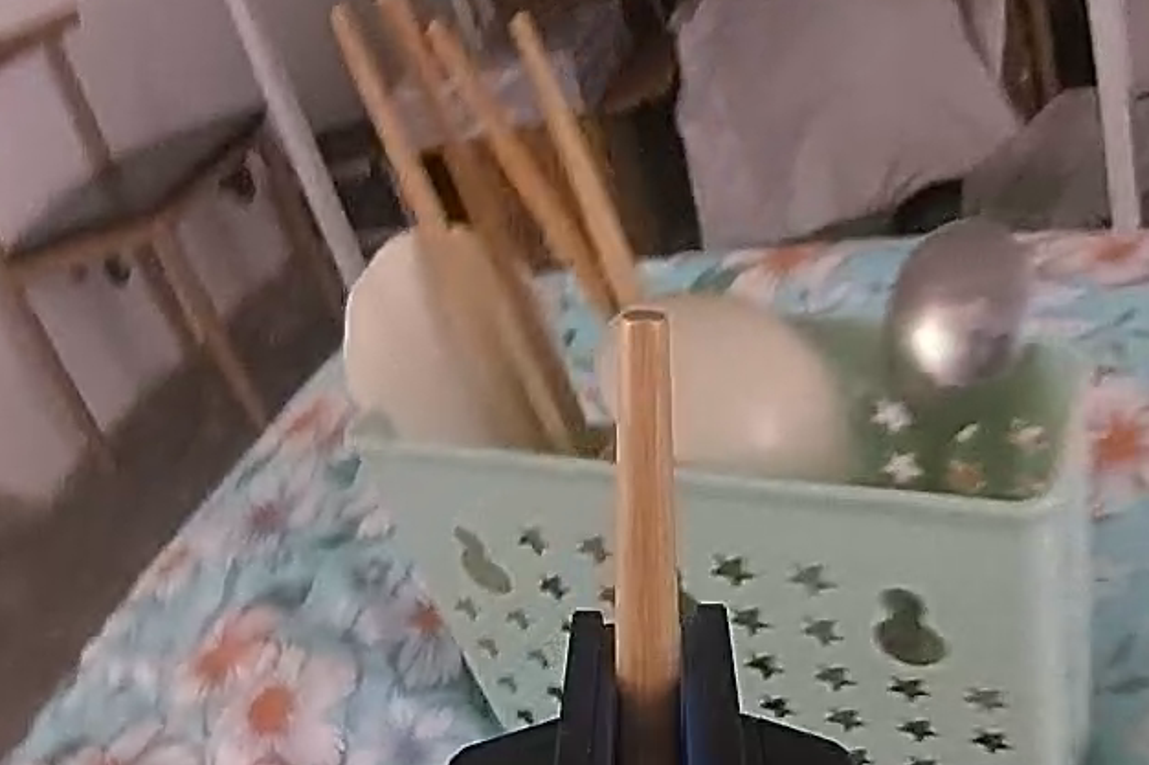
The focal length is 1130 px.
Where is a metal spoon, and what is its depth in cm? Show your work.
Location: (966, 283)
Edges: (950, 390), (967, 219)
Apparent size = √((967 - 950)² + (390 - 219)²) = 172 px
Actual size ≈ 3.9 cm
Depth = focal length · actual size / apparent size = 1130 · 3.9 / 172 = 25.6 cm
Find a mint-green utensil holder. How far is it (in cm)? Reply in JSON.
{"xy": [925, 630], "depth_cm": 22.8}
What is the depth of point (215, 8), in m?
2.032
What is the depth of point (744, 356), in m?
0.248
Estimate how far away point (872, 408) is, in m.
0.264
